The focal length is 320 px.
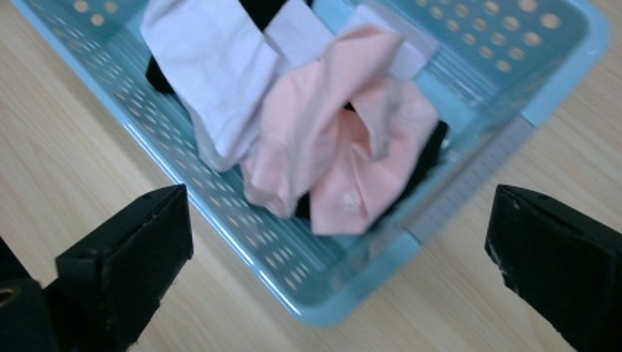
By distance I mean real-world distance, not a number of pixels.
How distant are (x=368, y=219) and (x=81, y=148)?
24.1 centimetres

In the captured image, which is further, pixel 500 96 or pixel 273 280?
pixel 500 96

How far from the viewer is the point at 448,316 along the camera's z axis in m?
0.219

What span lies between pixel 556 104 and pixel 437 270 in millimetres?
127

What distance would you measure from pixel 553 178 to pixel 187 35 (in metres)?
0.299

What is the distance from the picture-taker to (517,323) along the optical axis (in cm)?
21.4

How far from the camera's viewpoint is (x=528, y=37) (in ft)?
0.616

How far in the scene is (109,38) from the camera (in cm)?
27.1

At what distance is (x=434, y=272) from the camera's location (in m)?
0.224

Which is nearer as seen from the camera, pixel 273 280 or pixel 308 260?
pixel 273 280

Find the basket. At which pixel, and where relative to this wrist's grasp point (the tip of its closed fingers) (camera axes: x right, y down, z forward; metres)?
(345, 288), offset (0.008, 0.044, 0.037)

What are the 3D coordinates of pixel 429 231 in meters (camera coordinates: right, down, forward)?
(0.056, 0.025, 0.150)

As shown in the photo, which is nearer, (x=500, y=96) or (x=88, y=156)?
(x=500, y=96)

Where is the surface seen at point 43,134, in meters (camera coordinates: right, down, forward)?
(-0.226, -0.036, 0.268)

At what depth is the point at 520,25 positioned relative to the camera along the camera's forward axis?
7.35 inches

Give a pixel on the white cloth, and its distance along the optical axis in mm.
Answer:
(209, 66), 241 mm

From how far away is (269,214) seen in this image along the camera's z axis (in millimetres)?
240

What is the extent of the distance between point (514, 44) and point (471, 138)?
6.7 centimetres

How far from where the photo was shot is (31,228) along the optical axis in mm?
258

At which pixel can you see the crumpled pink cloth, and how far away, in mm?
(348, 151), 200 mm
